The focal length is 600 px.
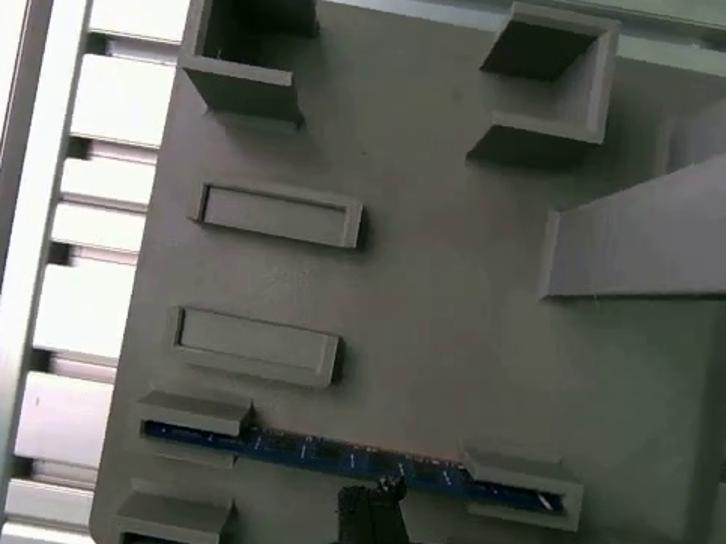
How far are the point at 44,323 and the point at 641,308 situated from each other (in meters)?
0.215

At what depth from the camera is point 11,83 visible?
0.695ft

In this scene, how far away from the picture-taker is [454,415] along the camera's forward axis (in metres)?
0.211

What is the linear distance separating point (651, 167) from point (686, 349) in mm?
66

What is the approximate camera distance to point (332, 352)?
0.198 meters

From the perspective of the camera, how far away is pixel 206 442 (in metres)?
0.181

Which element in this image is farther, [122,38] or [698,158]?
[122,38]

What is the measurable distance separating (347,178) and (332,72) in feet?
0.126

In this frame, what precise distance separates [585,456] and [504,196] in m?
0.096

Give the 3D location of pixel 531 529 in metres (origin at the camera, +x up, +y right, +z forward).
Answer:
(-0.090, 0.059, 0.210)

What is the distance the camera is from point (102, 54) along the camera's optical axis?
0.218 meters

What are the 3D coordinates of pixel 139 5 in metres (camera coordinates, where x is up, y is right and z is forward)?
(0.099, -0.083, 0.217)

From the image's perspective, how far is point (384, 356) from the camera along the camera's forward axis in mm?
210

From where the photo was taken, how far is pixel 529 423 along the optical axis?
0.212 meters

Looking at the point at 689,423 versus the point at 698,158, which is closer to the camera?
the point at 698,158

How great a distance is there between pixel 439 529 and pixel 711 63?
198mm

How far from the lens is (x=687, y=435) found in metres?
0.216

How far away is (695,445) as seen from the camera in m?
0.216

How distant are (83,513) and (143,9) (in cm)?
18.6

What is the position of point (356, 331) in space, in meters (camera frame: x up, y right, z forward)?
(-0.021, -0.002, 0.209)
